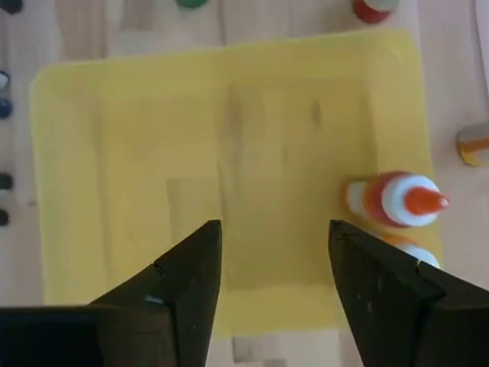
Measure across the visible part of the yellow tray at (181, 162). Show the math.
Real size ≈ 33.2 cm
Edge pixels: (41, 213), (432, 171)
Size in pixels = sqrt((432 - 41)^2 + (213 - 171)^2) = 393 px
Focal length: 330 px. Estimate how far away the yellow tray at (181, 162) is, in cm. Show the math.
Distance = focal length * real size / size in pixels = 330 * 33.2 / 393 = 27.9 cm
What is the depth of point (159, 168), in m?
0.28
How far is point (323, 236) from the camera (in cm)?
27.4
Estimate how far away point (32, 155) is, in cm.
28.2
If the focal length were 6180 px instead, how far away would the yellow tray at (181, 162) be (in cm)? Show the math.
Distance = focal length * real size / size in pixels = 6180 * 33.2 / 393 = 522.1 cm
